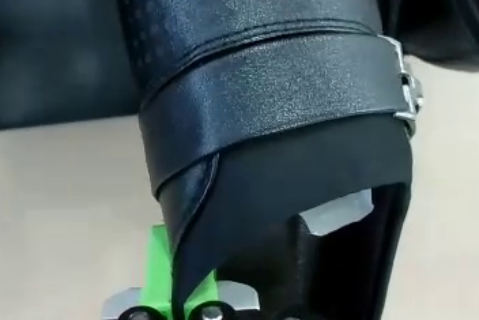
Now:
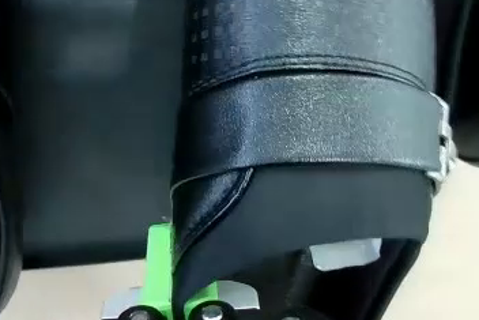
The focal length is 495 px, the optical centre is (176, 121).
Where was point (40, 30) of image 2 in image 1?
out of view
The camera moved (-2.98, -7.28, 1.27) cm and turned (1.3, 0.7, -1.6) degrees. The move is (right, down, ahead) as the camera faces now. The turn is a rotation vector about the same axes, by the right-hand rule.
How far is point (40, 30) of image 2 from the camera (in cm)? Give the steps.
Match in image 1: out of view, so can't triangulate
Depth by eye ≈ 23.8 cm
